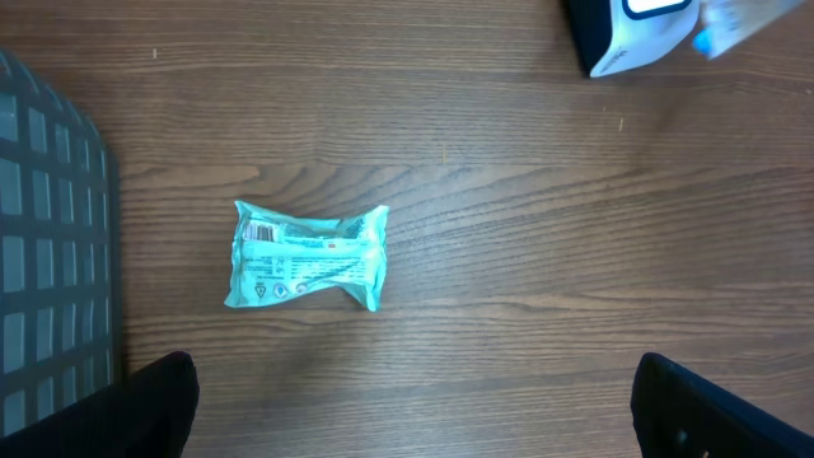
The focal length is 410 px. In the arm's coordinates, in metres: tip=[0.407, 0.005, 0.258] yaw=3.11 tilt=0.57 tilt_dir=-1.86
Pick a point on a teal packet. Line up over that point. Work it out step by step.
Teal packet: pixel (298, 256)
Going straight down, the gripper lands at: (359, 301)
Gap right in the picture ~ -0.048 m
Gap up in the picture ~ 0.034 m
Picture right, in the arm's axes = (cos(yaw), sin(yaw)) = (cos(3.11), sin(3.11)) = (-1.000, 0.032)
Picture up, in the arm's axes = (-sin(yaw), cos(yaw)) = (-0.032, -1.000)
Move = gap right * picture right + gap up * picture up = -0.048 * (-1.000, 0.032) + 0.034 * (-0.032, -1.000) = (0.047, -0.036) m
Target = tip + move = (0.407, 0.005) + (0.047, -0.036) = (0.454, -0.031) m
Distance to move = sqrt(0.047**2 + (-0.036)**2) = 0.059 m
Already lined up (within 0.02 m)? 0.059 >= 0.02, so no
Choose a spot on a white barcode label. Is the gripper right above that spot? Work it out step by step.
White barcode label: pixel (258, 230)
Going straight down, the gripper lands at: (359, 301)
Gap right in the picture ~ -0.079 m
Gap up in the picture ~ 0.055 m
Picture right, in the arm's axes = (cos(yaw), sin(yaw)) = (cos(3.11), sin(3.11)) = (-1.000, 0.032)
Picture up, in the arm's axes = (-sin(yaw), cos(yaw)) = (-0.032, -1.000)
Move = gap right * picture right + gap up * picture up = -0.079 * (-1.000, 0.032) + 0.055 * (-0.032, -1.000) = (0.077, -0.058) m
Target = tip + move = (0.407, 0.005) + (0.077, -0.058) = (0.484, -0.053) m
Distance to move = sqrt(0.077**2 + (-0.058)**2) = 0.096 m
Lined up (within 0.02 m)? 0.096 >= 0.02, so no
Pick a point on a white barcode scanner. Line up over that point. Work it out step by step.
White barcode scanner: pixel (628, 31)
Going straight down, the gripper lands at: (359, 301)
Gap right in the picture ~ 0.221 m
Gap up in the picture ~ 0.228 m
Picture right, in the arm's axes = (cos(yaw), sin(yaw)) = (cos(3.11), sin(3.11)) = (-1.000, 0.032)
Picture up, in the arm's axes = (-sin(yaw), cos(yaw)) = (-0.032, -1.000)
Move = gap right * picture right + gap up * picture up = 0.221 * (-1.000, 0.032) + 0.228 * (-0.032, -1.000) = (-0.228, -0.221) m
Target = tip + move = (0.407, 0.005) + (-0.228, -0.221) = (0.179, -0.216) m
Distance to move = sqrt((-0.228)**2 + (-0.221)**2) = 0.318 m
Already lined up (within 0.02 m)? 0.318 >= 0.02, so no
